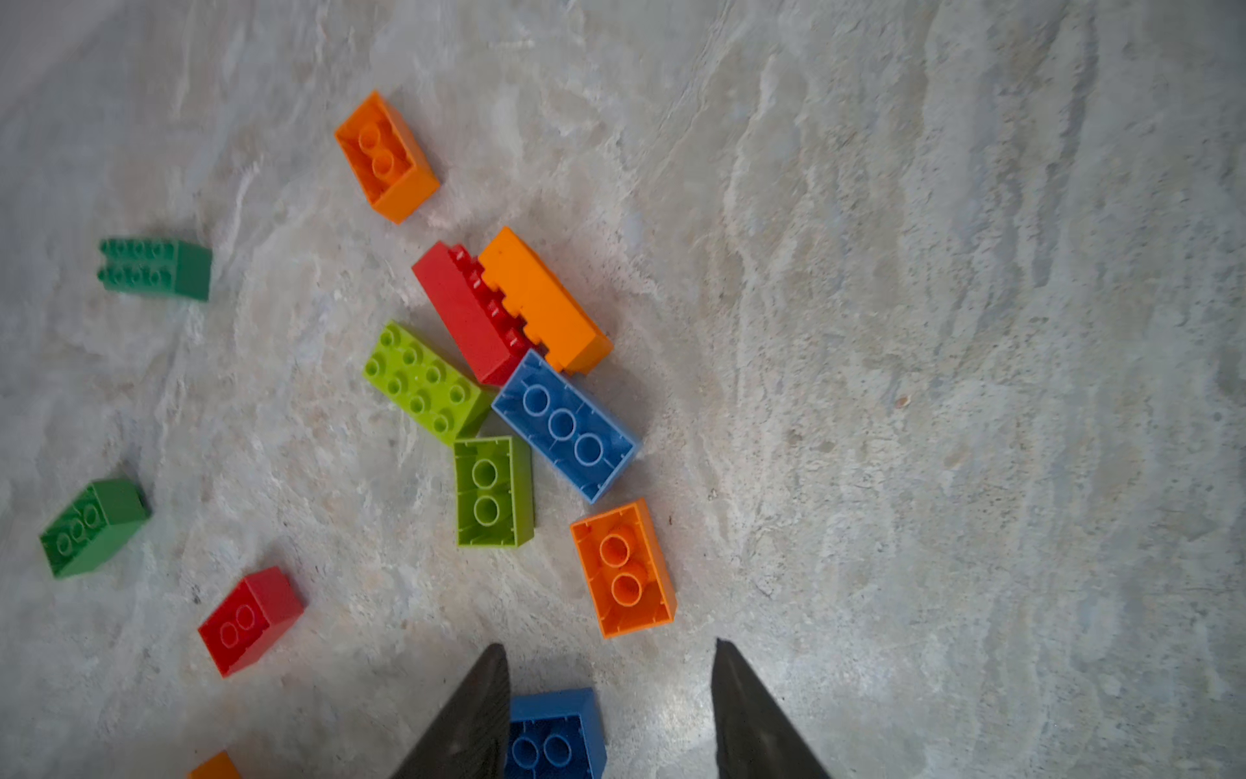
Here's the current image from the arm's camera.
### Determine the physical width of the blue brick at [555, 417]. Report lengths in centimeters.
3.2 cm

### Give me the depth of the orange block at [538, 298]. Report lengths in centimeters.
19.1 cm

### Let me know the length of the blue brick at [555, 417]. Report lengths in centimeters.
6.5 cm

